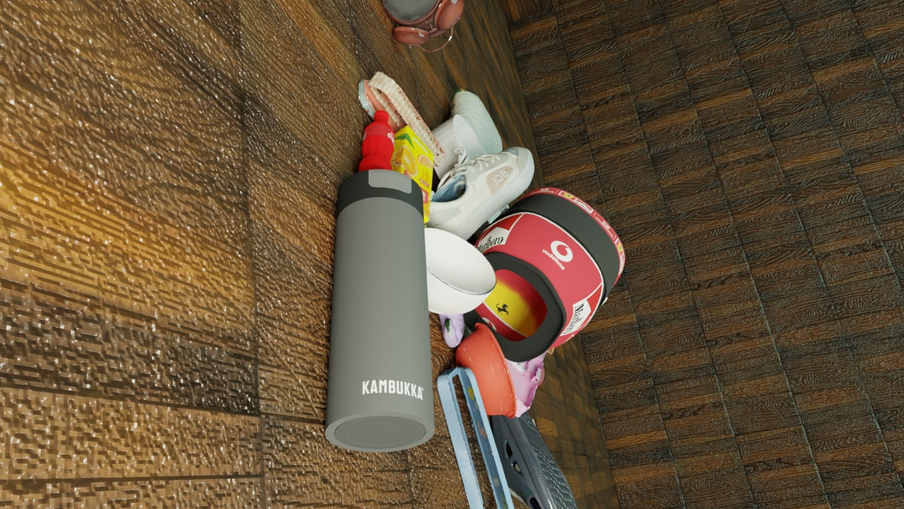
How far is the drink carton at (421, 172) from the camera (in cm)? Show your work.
Opposite edges: (407, 125), (425, 223)
True span across the line of sight ≈ 12.0 cm
Span in the image = √((425 − 407)² + (223 − 125)²) = 100 px
Focal length ≈ 650 px
Distance = focal length × true span / span in the image = 650 × 12.0 / 100 = 78.0 cm
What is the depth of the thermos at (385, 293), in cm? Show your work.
Opposite edges: (380, 168), (378, 452)
True span across the line of sight ≈ 24.4 cm
Span in the image = √((380 − 378)² + (452 − 168)²) = 284 px
Distance = focal length × true span / span in the image = 650 × 24.4 / 284 = 55.8 cm
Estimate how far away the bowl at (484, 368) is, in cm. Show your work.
Opposite edges: (466, 336), (515, 416)
True span across the line of sight ≈ 12.2 cm
Span in the image = √((515 − 466)² + (416 − 336)²) = 94 px
Distance = focal length × true span / span in the image = 650 × 12.2 / 94 = 84.4 cm
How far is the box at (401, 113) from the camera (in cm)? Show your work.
Opposite edges: (368, 80), (436, 166)
True span across the line of sight ≈ 14.3 cm
Span in the image = √((436 − 368)² + (166 − 80)²) = 110 px
Distance = focal length × true span / span in the image = 650 × 14.3 / 110 = 84.5 cm
